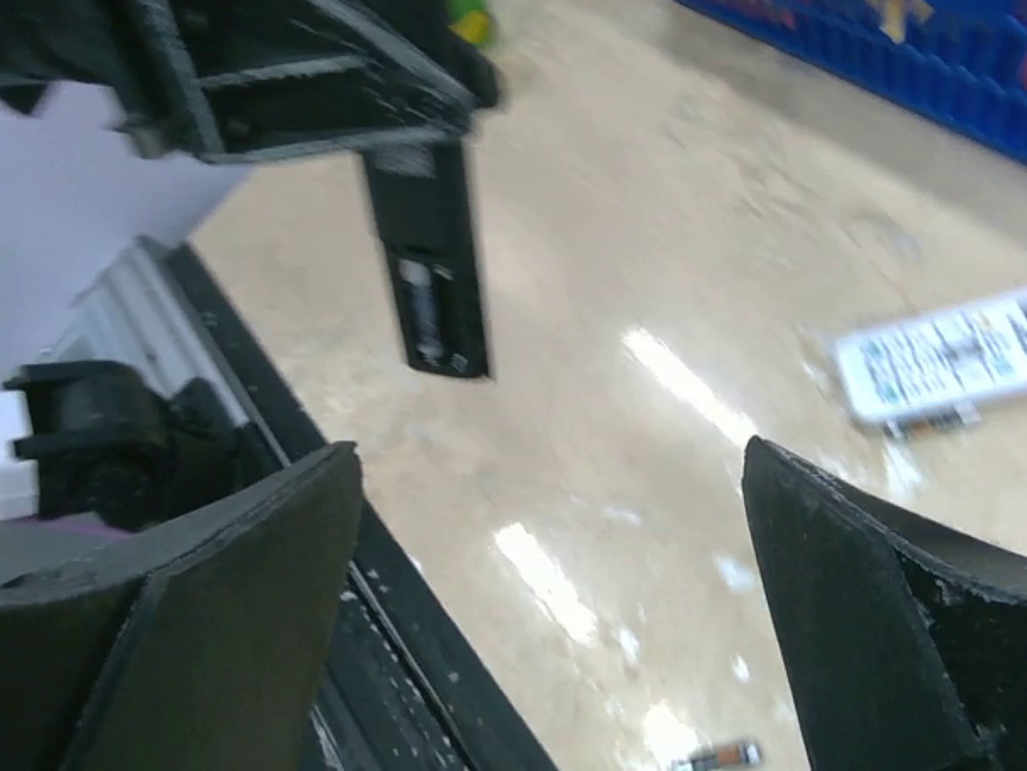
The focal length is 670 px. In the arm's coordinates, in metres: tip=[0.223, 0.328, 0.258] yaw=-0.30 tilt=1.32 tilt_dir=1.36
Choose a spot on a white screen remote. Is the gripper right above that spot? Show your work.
White screen remote: at (921, 368)
Where the gripper would land: (711, 584)
Error right in the image: about 0.119 m
Error up in the image: about 0.098 m
Image right, in the arm's axes = (cos(yaw), sin(yaw)) = (cos(-0.30), sin(-0.30)) = (0.955, -0.296)
Image up, in the arm's axes = (-sin(yaw), cos(yaw)) = (0.296, 0.955)
Move = error right * image right + error up * image up = 0.119 * (0.955, -0.296) + 0.098 * (0.296, 0.955) = (0.143, 0.058) m
Target = tip + move = (0.223, 0.328) + (0.143, 0.058) = (0.366, 0.386) m
Distance to move = sqrt(0.143^2 + 0.058^2) = 0.154 m
Lined up (within 0.02 m)? 0.154 >= 0.02, so no
